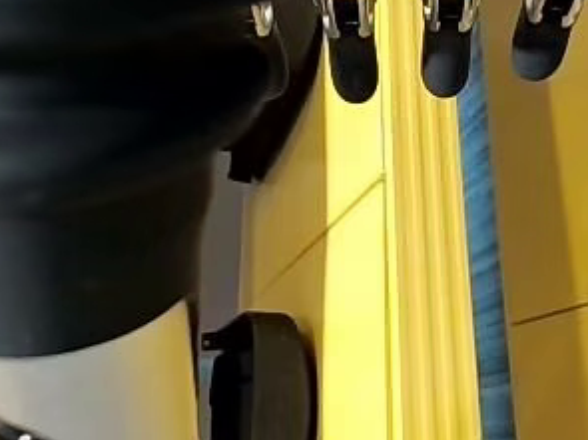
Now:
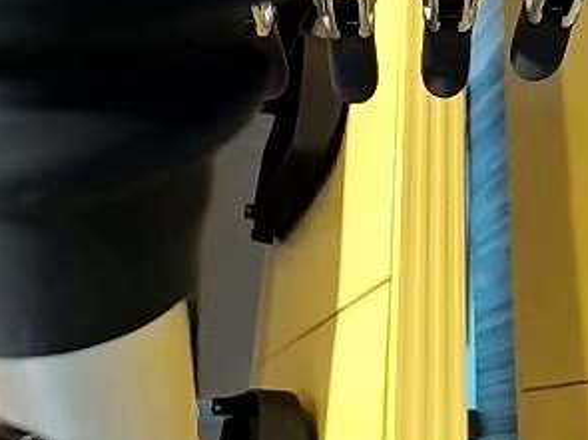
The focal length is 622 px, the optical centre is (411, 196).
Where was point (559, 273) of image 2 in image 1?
[544, 206]
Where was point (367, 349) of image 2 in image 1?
[363, 253]
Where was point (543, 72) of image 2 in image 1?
on the gripper
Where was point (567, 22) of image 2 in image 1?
on the gripper
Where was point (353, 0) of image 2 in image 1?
on the gripper
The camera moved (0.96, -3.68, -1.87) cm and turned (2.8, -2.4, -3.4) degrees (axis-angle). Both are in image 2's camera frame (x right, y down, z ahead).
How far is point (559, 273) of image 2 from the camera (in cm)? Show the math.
In image 1: (544, 206)
Lens distortion: small
With the camera's turn undone = (544, 206) rotated by (-2.8, 2.4, 3.4) degrees = (570, 245)
Shift in y = 245 - 273 = -28 px
Pixels from centre = 245 - 196 = 49 px
Depth = (focal length * move down - pixels from centre * move ahead) / shift = (622 * (-3.68) - 49 * (-1.87)) / (-28) = (-2288.96 - (-91.63)) / (-28) = -2197.33 / (-28) = 78.5 cm
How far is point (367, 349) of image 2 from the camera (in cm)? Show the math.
In image 1: (363, 253)
Lens distortion: small
With the camera's turn undone = (363, 253) rotated by (-2.8, 2.4, 3.4) degrees = (385, 281)
Shift in y = 281 - 349 = -68 px
Pixels from centre = 281 - 196 = 85 px
Depth = (focal length * move down - pixels from centre * move ahead) / shift = (622 * (-3.68) - 85 * (-1.87)) / (-68) = (-2288.96 - (-158.95)) / (-68) = -2130.01 / (-68) = 31.3 cm
